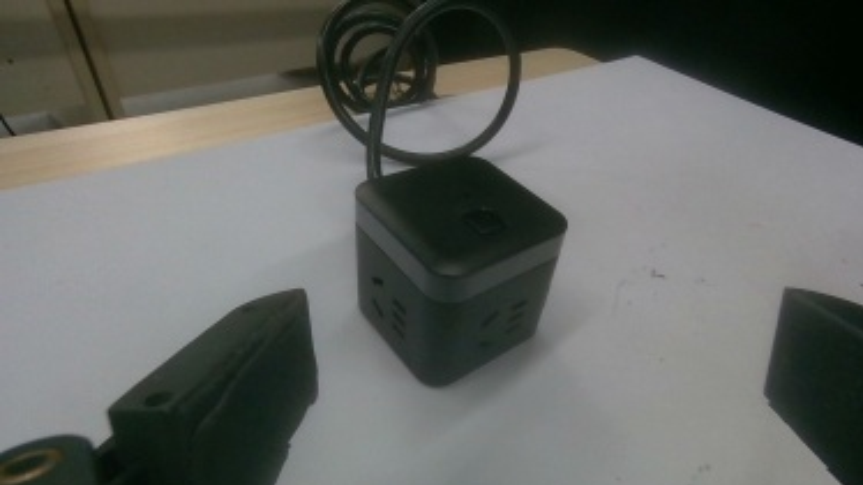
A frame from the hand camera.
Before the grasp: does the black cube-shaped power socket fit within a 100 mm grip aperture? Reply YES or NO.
YES
